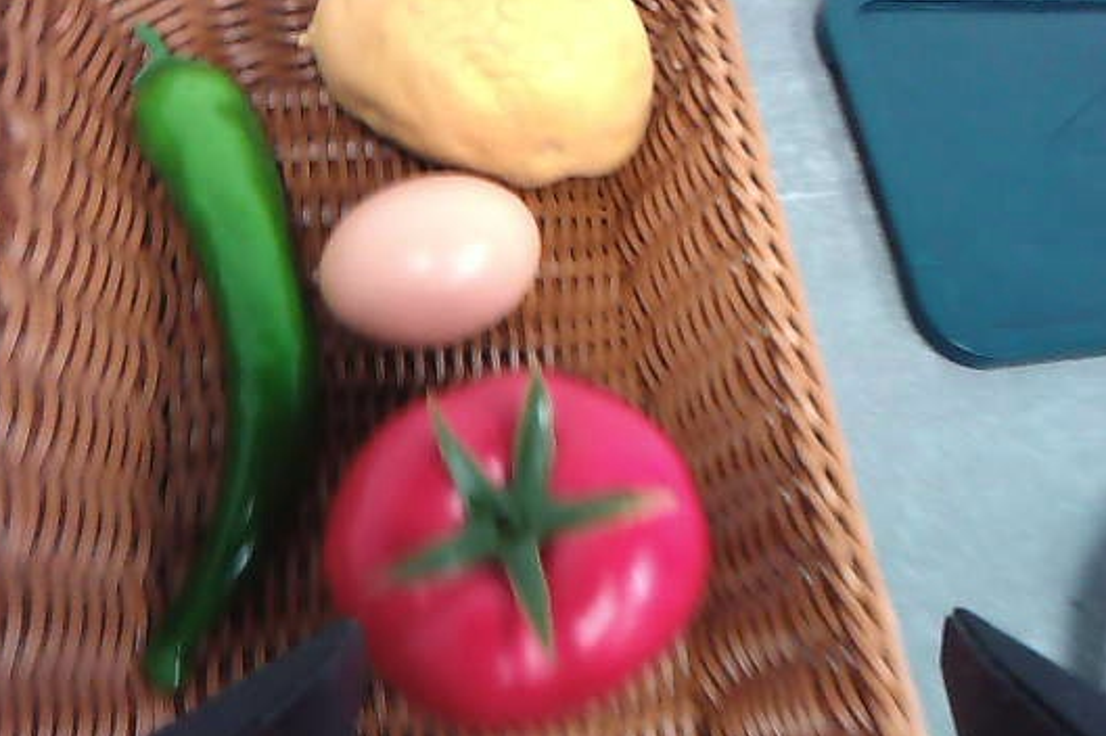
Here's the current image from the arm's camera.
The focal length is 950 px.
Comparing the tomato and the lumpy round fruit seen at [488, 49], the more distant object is the lumpy round fruit.
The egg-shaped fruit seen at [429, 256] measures 5.7 cm across.
